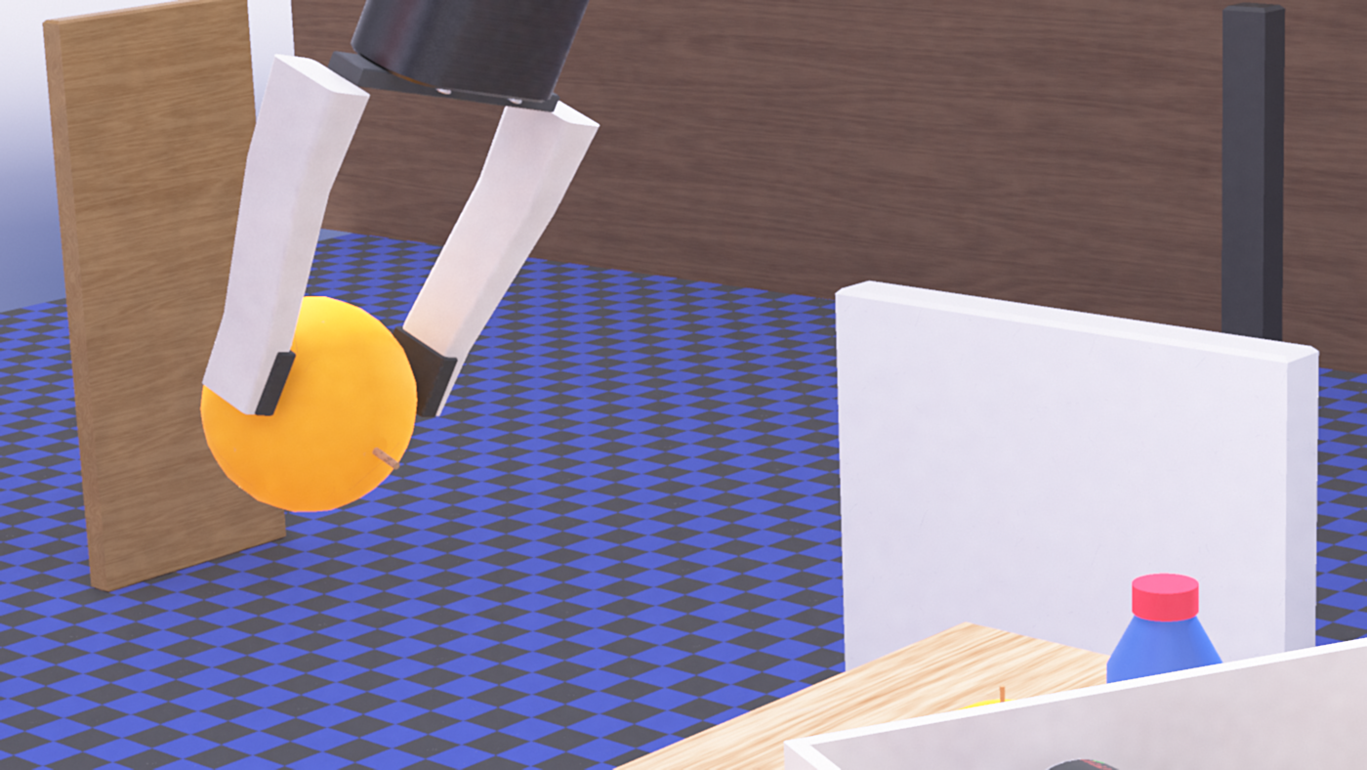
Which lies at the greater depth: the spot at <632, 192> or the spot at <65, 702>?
The spot at <632, 192>.
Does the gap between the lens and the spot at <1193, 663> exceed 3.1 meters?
No.
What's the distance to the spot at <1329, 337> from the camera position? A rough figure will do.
About 5.2 meters.
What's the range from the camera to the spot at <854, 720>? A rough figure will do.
About 1.6 meters.
